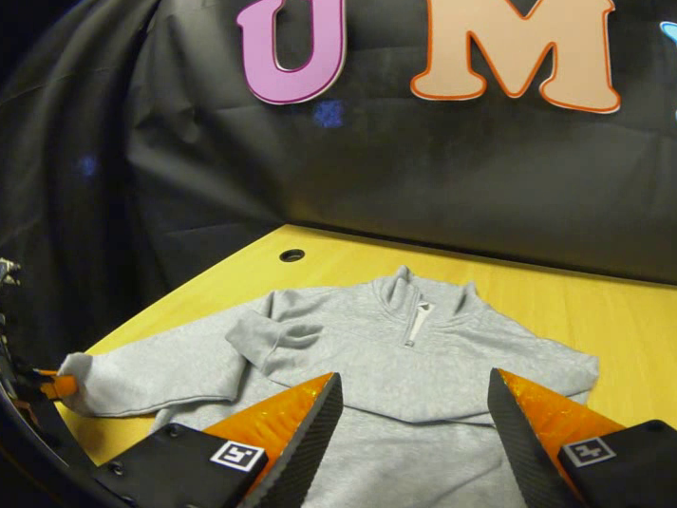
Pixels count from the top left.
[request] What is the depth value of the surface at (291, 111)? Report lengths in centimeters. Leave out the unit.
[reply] 55
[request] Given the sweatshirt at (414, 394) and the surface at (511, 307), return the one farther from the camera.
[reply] surface at (511, 307)
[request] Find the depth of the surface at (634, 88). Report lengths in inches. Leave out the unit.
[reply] 9
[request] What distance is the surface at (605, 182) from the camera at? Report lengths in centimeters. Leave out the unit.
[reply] 34
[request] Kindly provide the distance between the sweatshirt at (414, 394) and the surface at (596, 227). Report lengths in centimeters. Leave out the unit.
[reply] 44
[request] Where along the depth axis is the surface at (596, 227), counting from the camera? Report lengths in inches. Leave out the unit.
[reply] 15
